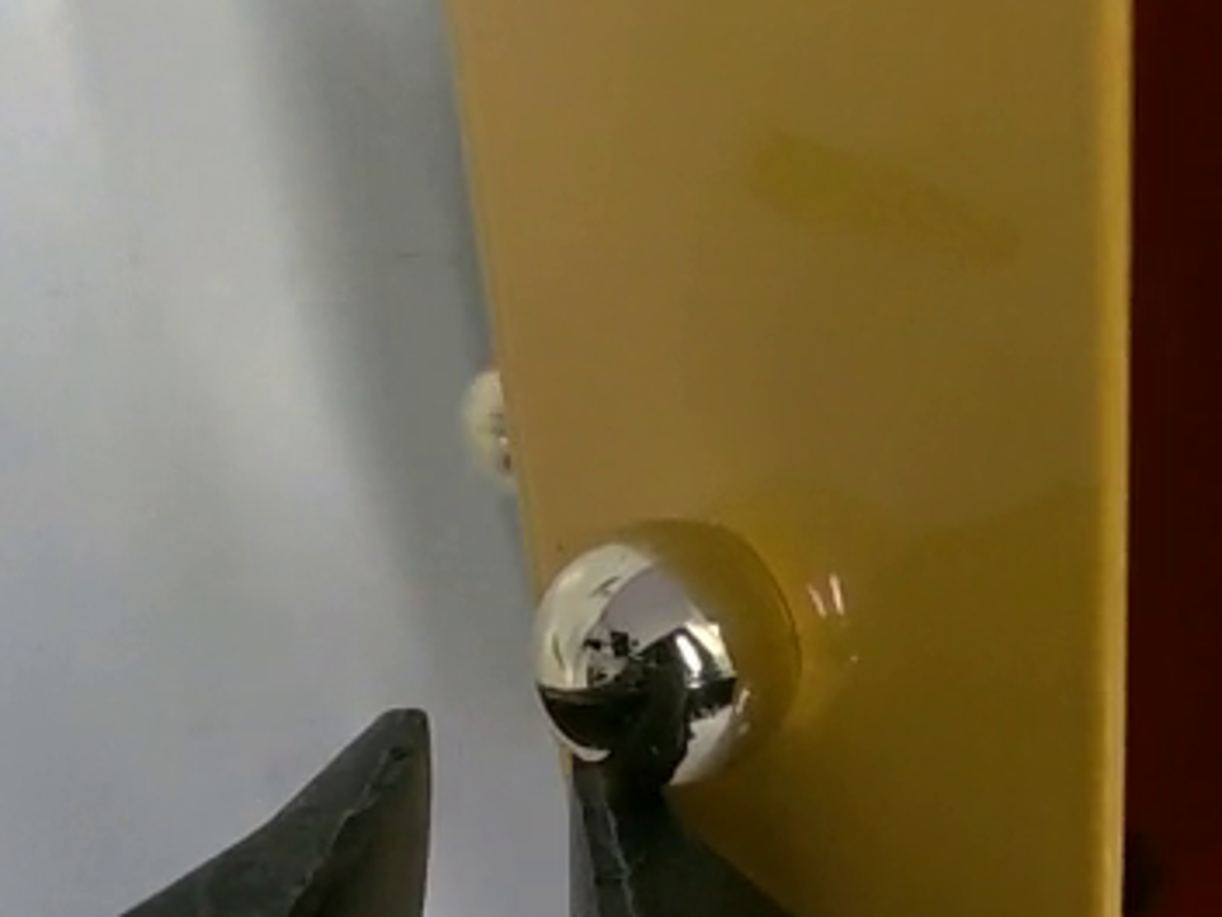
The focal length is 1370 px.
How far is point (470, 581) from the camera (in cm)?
26.3
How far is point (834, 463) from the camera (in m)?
0.108
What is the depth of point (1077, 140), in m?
0.085
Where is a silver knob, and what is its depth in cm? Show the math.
Location: (661, 630)
Endpoints: (536, 654), (793, 654)
Apparent span = 793 − 536 = 257 px
True span ≈ 2.1 cm
Distance = focal length × true span / apparent span = 1370 × 2.1 / 257 = 11.2 cm
